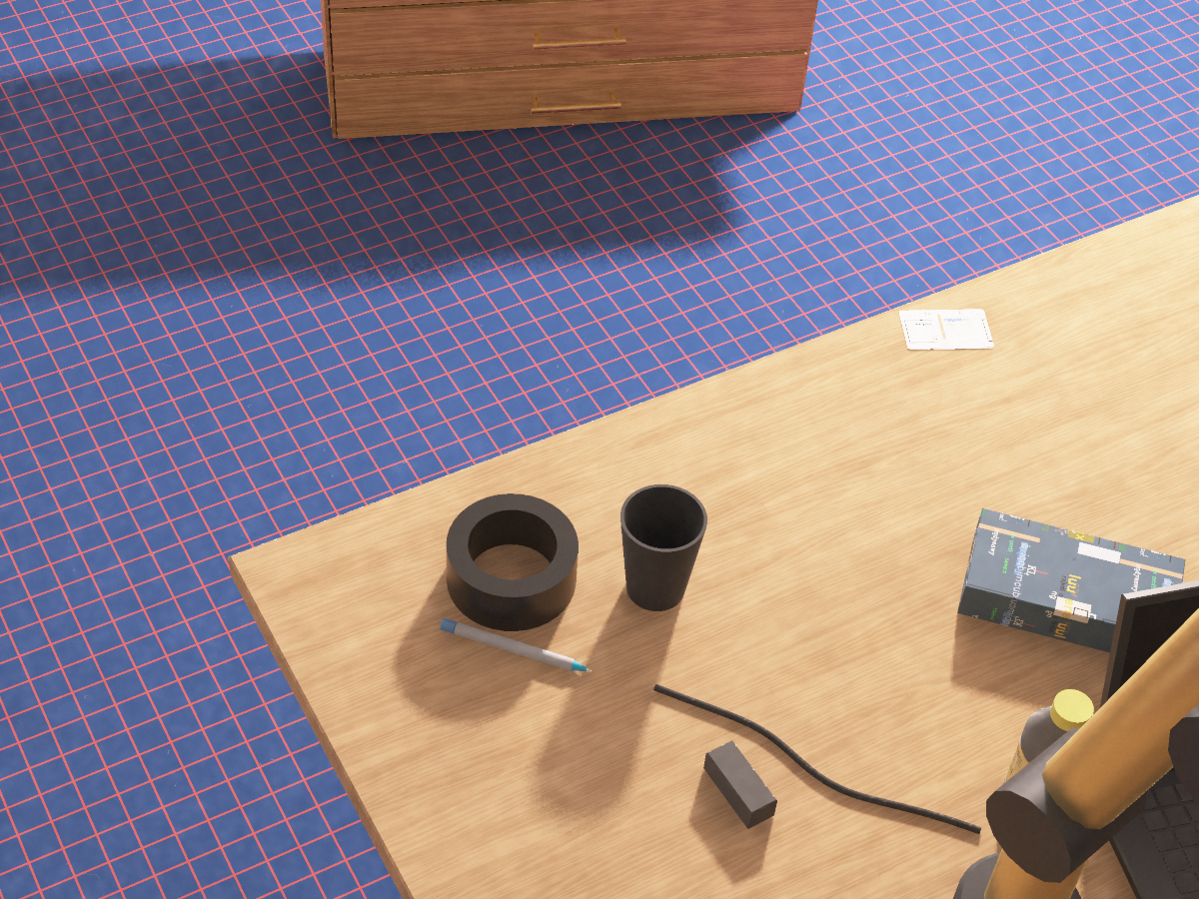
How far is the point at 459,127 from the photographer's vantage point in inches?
129.86

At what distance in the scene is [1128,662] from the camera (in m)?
1.538

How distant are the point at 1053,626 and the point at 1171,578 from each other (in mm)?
112

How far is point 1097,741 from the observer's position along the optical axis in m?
1.294

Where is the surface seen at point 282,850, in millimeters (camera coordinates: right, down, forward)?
(-383, 485, 2418)

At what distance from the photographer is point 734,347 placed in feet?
9.905

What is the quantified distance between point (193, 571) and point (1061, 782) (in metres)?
1.593

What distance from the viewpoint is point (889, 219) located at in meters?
3.228

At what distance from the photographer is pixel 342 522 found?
5.807ft

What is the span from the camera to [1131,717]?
1.252 m

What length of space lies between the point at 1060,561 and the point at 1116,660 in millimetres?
208

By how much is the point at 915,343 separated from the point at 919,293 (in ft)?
3.896

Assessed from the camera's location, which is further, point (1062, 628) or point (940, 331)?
point (940, 331)

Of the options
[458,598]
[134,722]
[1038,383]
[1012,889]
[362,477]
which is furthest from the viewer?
[362,477]

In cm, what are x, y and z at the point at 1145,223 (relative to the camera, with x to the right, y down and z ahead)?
(57.0, -23.6, 208.9)

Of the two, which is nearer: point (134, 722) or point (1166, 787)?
point (1166, 787)

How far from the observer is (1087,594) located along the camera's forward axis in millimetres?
1709
